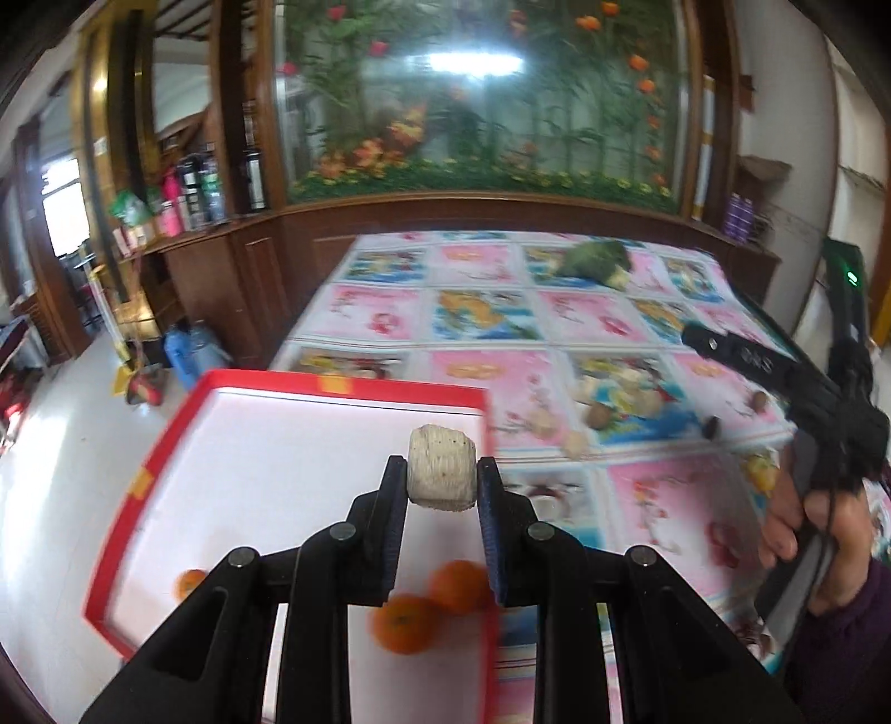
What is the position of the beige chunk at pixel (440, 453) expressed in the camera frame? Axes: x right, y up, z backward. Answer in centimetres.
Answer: (0.0, -2.5, -11.2)
